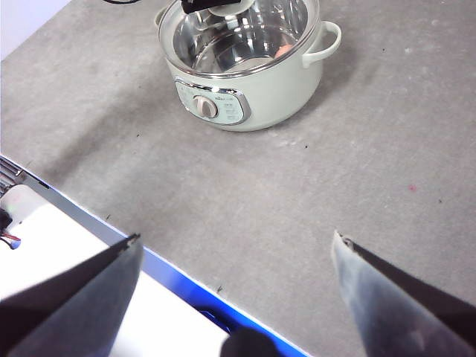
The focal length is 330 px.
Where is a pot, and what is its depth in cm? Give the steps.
Position in the image: (253, 104)
Edge pixels: (168, 66), (323, 66)
Span in the image = 323 - 168 = 155 px
Actual span ~ 22.9 cm
Distance from the camera = focal length * actual span / span in the image = 330 * 22.9 / 155 = 48.8 cm
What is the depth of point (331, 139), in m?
0.514
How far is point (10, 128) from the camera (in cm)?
67.1
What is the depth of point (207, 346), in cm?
41.1
